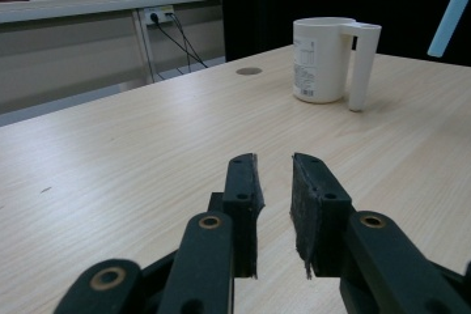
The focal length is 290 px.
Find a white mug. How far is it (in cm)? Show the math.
Position in the image: (323, 34)
Edge pixels: (295, 53), (371, 68)
Span in the image = √((371 − 295)² + (68 − 53)²) = 77 px
Actual span ≈ 9.3 cm
Depth = focal length × actual span / span in the image = 290 × 9.3 / 77 = 35.0 cm
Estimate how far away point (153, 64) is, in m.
1.64
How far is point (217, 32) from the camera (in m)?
1.81
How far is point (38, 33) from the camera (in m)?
1.28
